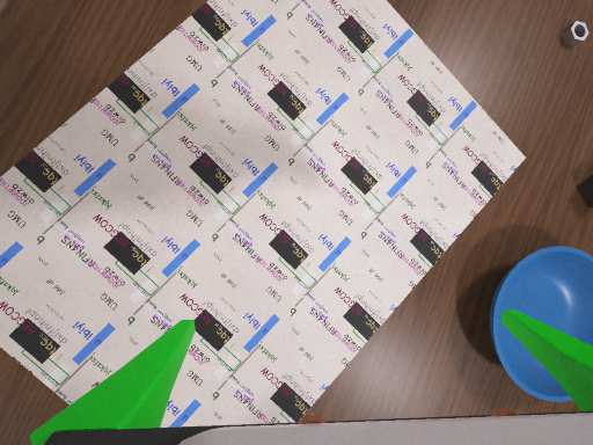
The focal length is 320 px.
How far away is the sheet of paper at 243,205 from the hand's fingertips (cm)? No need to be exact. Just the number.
10
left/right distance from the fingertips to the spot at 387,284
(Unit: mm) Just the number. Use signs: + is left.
-41
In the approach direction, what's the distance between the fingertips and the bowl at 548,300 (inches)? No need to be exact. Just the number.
3
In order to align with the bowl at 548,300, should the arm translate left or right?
right
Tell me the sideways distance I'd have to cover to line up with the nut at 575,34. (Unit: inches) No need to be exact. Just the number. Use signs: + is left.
-7
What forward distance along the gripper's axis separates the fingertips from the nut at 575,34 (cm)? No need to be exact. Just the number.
15
